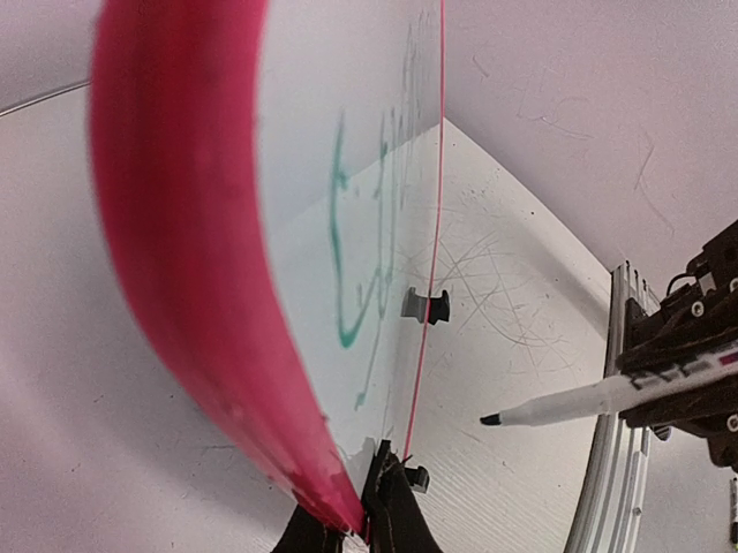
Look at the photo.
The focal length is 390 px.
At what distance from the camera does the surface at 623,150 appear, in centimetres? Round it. 54
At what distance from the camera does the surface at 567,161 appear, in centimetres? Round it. 60
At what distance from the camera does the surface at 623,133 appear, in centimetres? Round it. 52
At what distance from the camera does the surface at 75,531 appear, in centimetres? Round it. 15
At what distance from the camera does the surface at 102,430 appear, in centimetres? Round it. 20
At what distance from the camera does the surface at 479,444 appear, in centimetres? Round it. 31
